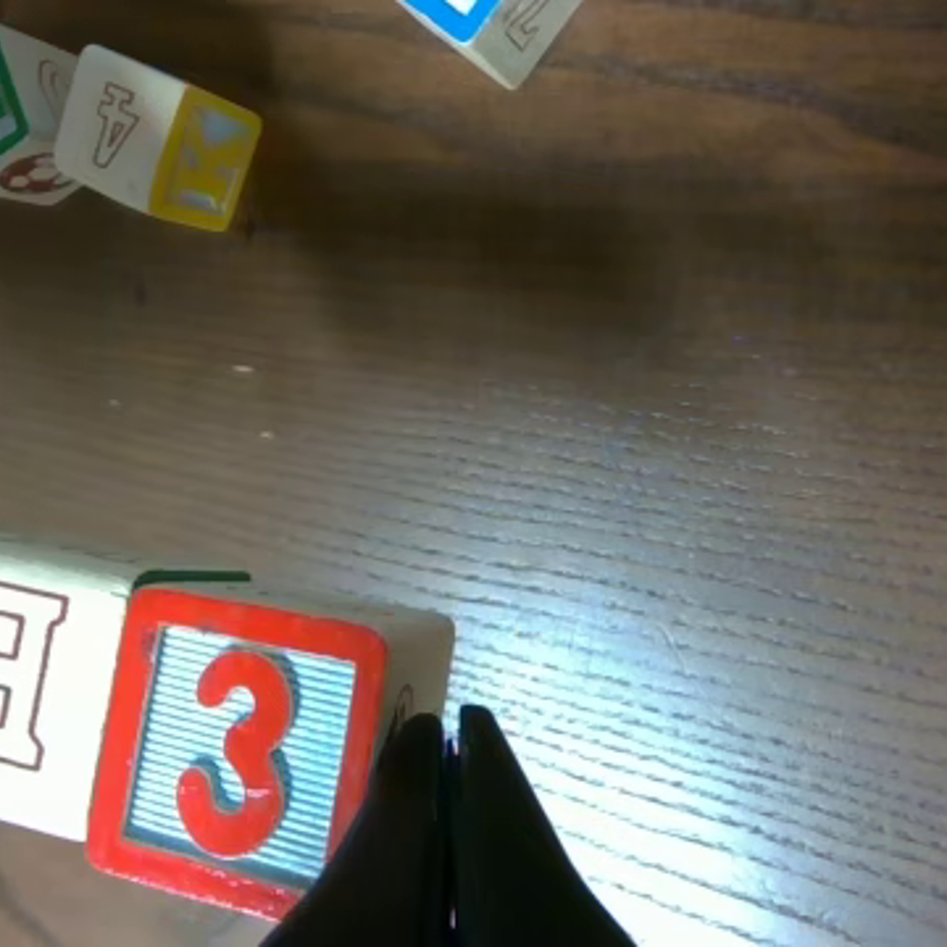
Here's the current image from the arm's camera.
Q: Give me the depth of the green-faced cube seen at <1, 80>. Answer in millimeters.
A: 199 mm
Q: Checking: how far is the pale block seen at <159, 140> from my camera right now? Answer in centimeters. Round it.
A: 18 cm
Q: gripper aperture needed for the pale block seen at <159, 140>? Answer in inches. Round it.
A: 1 in
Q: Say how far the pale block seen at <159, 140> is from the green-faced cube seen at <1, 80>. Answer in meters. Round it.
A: 0.05 m
